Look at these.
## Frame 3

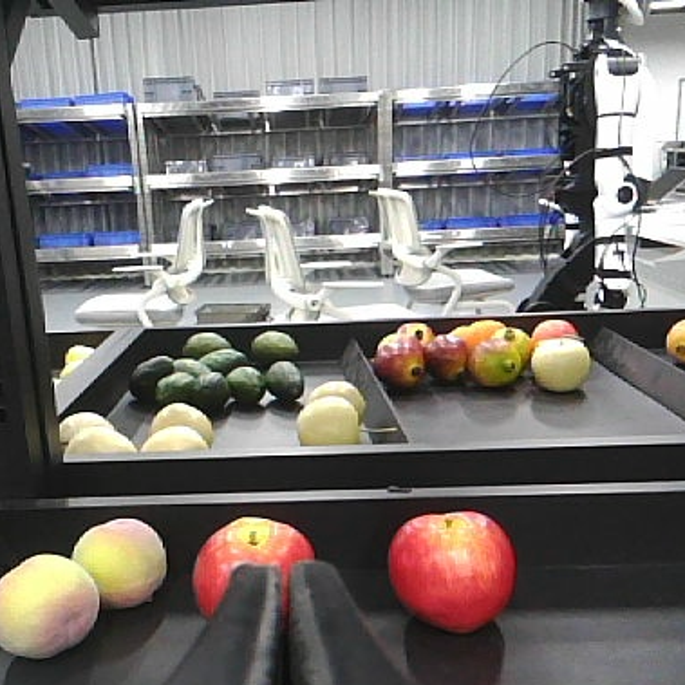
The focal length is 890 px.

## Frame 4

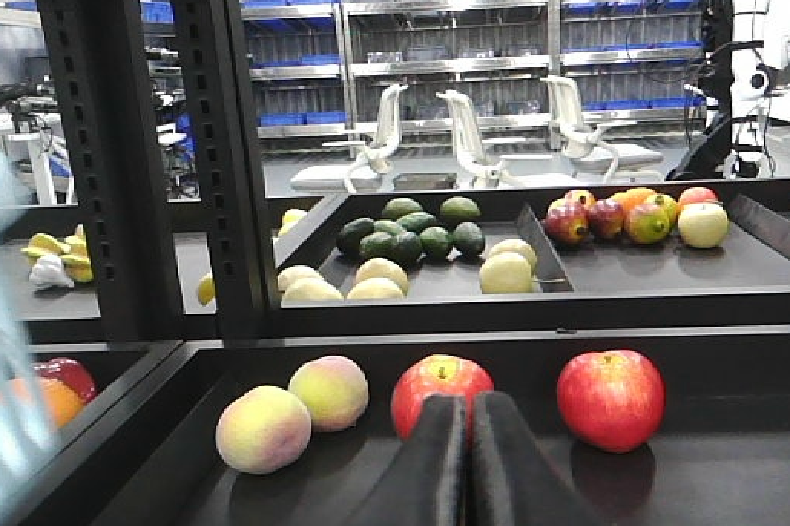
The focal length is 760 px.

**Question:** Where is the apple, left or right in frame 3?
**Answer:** Right

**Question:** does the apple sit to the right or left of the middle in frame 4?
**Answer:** Right

